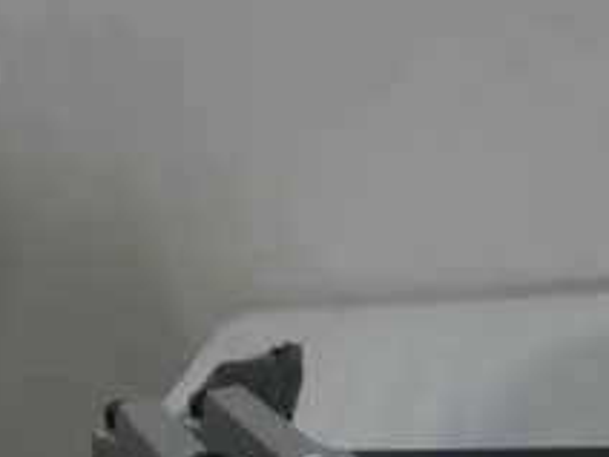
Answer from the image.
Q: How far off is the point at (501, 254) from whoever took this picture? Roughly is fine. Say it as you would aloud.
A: sixty-seven centimetres
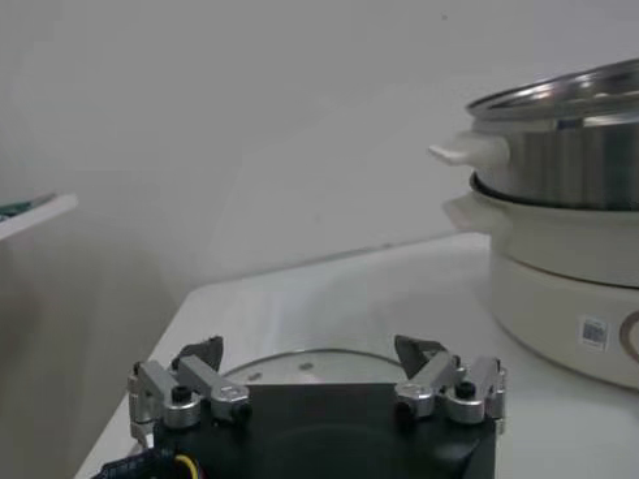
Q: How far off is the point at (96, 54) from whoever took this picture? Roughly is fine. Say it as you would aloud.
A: sixty-three centimetres
